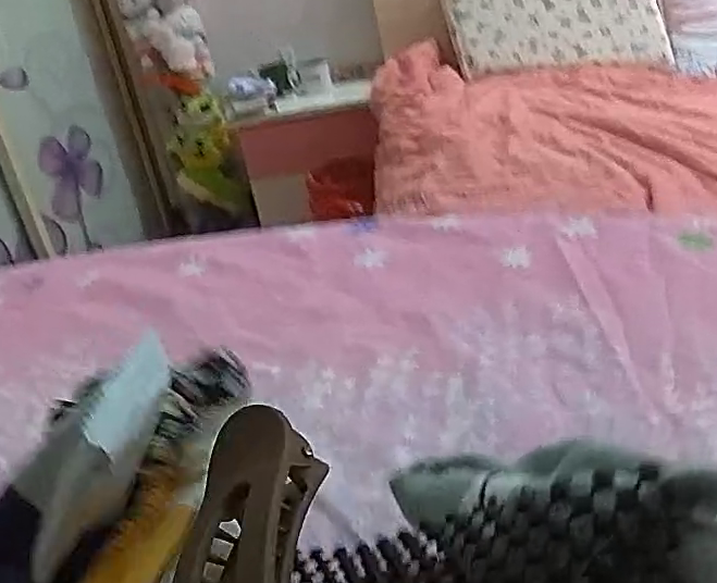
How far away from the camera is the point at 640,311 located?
0.302 m

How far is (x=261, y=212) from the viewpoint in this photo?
2.062 meters

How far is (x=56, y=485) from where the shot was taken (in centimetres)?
16.6

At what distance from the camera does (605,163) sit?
119.9 cm

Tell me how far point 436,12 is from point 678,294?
1.877m

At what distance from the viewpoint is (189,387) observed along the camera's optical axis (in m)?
0.224

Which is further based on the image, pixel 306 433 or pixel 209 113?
pixel 209 113

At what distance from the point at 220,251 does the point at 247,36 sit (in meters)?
1.933

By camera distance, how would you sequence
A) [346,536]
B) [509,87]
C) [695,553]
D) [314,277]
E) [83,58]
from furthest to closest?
[83,58] > [509,87] > [314,277] > [346,536] > [695,553]

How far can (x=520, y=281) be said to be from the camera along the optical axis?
0.332 metres

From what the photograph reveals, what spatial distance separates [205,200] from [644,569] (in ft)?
7.290

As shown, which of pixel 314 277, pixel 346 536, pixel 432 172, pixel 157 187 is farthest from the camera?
pixel 157 187

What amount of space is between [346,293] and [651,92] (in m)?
1.578

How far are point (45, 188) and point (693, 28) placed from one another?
76.48 inches

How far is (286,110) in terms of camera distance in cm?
191.0

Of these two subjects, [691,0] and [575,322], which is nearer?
[575,322]

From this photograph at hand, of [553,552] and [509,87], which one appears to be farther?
[509,87]

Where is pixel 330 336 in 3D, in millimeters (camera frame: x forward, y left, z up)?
(309, 13, -21)

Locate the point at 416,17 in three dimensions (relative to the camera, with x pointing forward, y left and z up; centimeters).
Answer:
(198.8, -19.9, 86.6)

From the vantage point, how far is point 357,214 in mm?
1761

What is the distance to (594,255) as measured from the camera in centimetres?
35.1

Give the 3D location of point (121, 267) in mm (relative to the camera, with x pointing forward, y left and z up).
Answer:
(415, 151, 20)

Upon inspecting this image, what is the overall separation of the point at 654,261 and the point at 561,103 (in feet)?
4.341
